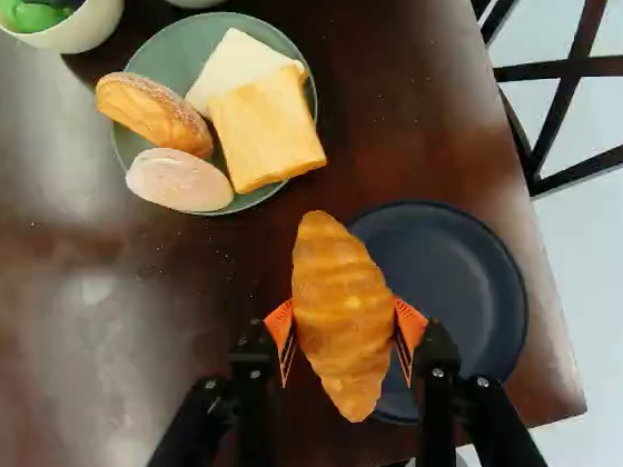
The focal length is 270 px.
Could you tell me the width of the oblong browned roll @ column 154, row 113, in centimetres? 6.0
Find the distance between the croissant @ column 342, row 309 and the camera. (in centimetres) 15.3
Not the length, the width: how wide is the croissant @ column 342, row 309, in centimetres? 6.1
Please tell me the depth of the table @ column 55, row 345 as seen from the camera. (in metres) 0.332
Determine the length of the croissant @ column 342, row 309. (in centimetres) 12.6
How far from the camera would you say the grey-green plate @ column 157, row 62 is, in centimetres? 33.1
